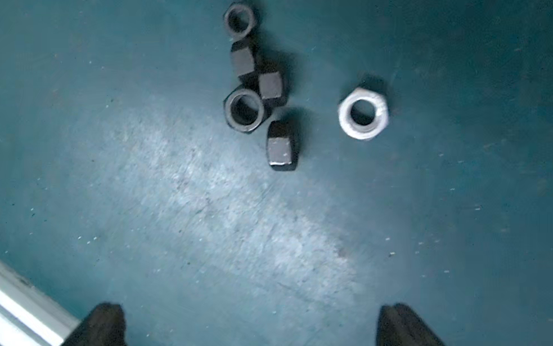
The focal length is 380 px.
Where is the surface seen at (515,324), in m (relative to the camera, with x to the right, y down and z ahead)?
(0.122, 0.071, 0.223)

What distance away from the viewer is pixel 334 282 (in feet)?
0.772

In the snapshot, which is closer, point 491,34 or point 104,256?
point 491,34

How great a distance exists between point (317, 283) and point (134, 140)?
13.9 centimetres

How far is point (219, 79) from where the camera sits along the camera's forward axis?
0.717 ft

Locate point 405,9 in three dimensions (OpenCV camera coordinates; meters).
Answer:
(0.066, -0.080, 0.195)

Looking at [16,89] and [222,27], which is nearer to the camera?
[222,27]

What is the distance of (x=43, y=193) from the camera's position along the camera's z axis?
0.846 ft

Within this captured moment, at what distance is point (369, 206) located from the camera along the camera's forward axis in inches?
8.73

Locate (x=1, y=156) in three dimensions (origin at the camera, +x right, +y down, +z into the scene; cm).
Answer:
(-19.9, -1.1, 25.7)

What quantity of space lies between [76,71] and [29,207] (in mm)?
101

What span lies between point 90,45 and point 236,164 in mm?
120

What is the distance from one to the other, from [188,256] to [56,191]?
104 millimetres

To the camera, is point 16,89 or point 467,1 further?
point 16,89

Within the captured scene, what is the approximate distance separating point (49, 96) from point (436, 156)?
24.3 centimetres

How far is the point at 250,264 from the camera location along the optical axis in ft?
0.794

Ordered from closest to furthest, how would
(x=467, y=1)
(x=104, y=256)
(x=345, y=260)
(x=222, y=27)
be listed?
(x=467, y=1) → (x=222, y=27) → (x=345, y=260) → (x=104, y=256)

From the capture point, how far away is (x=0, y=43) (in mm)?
237

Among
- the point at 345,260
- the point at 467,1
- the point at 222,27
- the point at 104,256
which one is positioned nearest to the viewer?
the point at 467,1

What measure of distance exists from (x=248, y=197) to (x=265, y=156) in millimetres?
26

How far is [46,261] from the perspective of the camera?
0.886 ft

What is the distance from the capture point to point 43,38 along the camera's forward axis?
0.231 metres

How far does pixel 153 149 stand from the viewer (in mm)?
236
